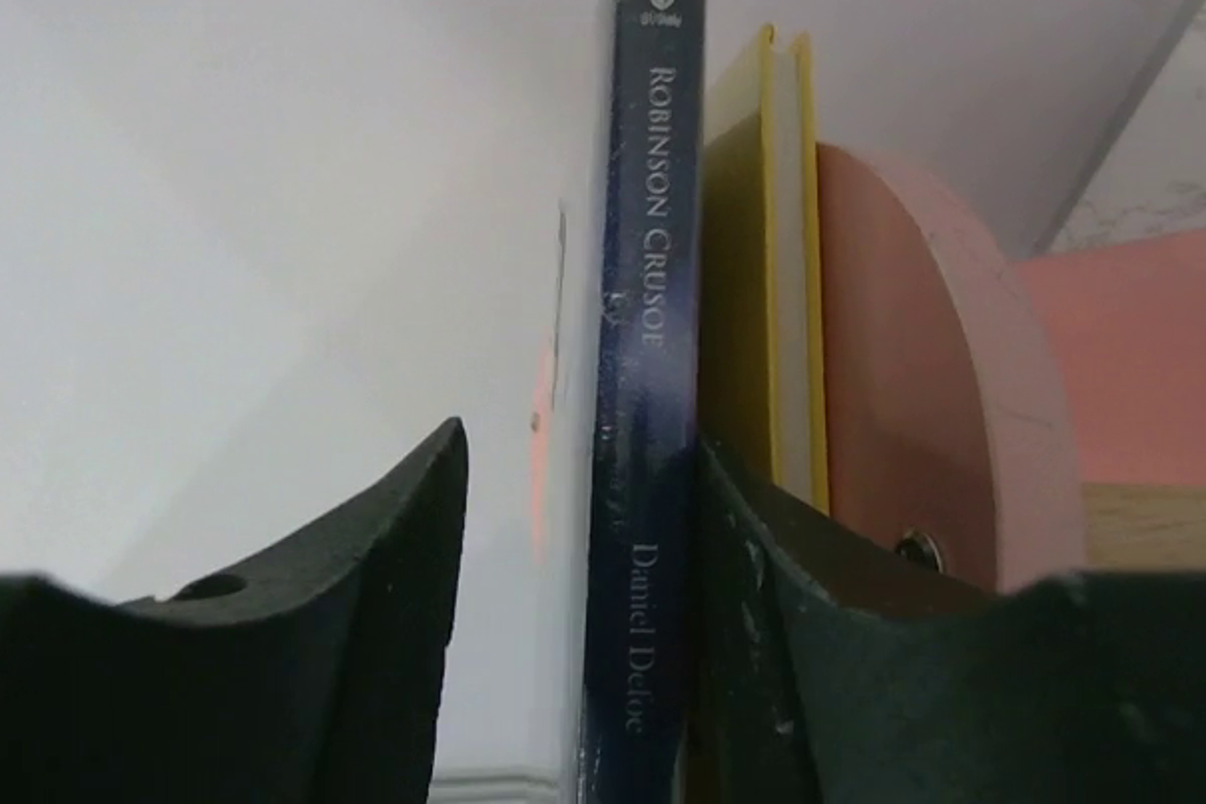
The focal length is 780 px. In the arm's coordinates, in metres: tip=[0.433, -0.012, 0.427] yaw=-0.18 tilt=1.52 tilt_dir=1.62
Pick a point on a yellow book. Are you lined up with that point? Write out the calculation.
Yellow book: pixel (760, 396)
Where the gripper would land if lowered straight down: (786, 449)
Error right in the image: about 0.003 m
Error up in the image: about 0.010 m
Image right, in the arm's axes = (cos(yaw), sin(yaw)) = (cos(-0.18), sin(-0.18)) = (0.984, -0.179)
Image up, in the arm's axes = (-sin(yaw), cos(yaw)) = (0.179, 0.984)
Move = error right * image right + error up * image up = 0.003 * (0.984, -0.179) + 0.010 * (0.179, 0.984) = (0.005, 0.009) m
New position = tip + move = (0.433, -0.012) + (0.005, 0.009) = (0.438, -0.003) m
Length of the move = sqrt(0.005^2 + 0.009^2) = 0.010 m
Lined up (within 0.02 m)? 0.010 < 0.02, so yes
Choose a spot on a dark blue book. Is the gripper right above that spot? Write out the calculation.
Dark blue book: pixel (650, 360)
Where the gripper would land if lowered straight down: (786, 449)
Error right in the image: about 0.032 m (measured parallel to the ground, though from here the point appears left of the landing spot)
Error up in the image: about 0.002 m
Image right, in the arm's axes = (cos(yaw), sin(yaw)) = (cos(-0.18), sin(-0.18)) = (0.984, -0.179)
Image up, in the arm's axes = (-sin(yaw), cos(yaw)) = (0.179, 0.984)
Move = error right * image right + error up * image up = 0.032 * (0.984, -0.179) + 0.002 * (0.179, 0.984) = (0.032, -0.004) m
New position = tip + move = (0.433, -0.012) + (0.032, -0.004) = (0.465, -0.016) m
Length of the move = sqrt(0.032^2 + (-0.004)^2) = 0.032 m
Lined up (within 0.02 m)? 0.032 >= 0.02, so no
